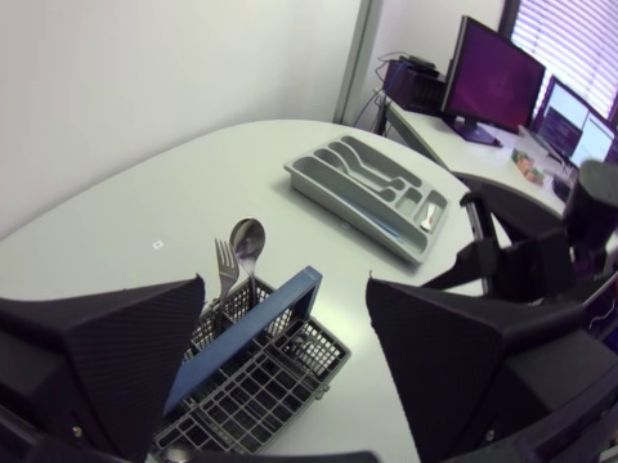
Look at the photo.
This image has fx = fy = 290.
Input: The organizer at pixel (367, 193) closer than 39 centimeters to the lens? Reply YES or NO.
Output: NO
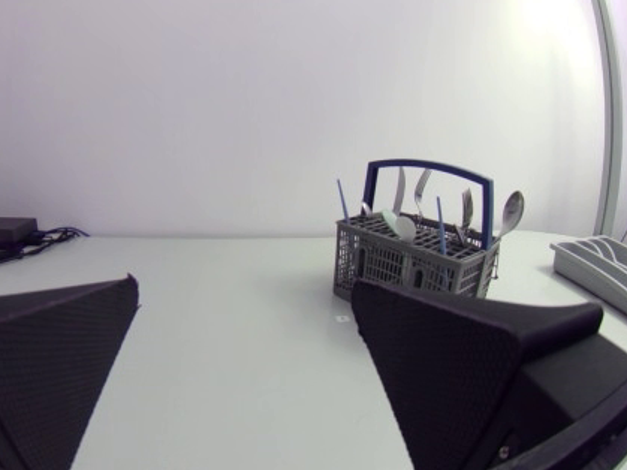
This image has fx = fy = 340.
Input: The basket at pixel (415, 252) closer than 70 centimeters to the lens? Reply YES or NO.
Output: YES
